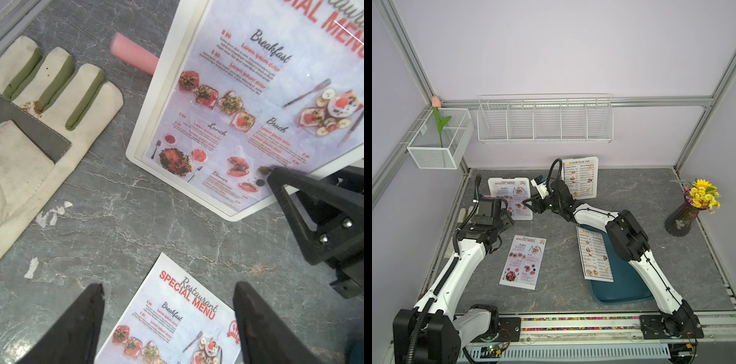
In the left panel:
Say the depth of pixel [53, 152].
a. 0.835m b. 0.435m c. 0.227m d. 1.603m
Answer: c
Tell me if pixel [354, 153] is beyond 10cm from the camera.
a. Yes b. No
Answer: a
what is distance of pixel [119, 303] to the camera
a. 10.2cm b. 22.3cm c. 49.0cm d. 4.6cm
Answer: b
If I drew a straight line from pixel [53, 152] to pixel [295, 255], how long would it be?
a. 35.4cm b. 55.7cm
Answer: a
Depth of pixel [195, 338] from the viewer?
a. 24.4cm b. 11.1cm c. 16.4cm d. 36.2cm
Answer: a
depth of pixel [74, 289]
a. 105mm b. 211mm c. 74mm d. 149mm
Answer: b
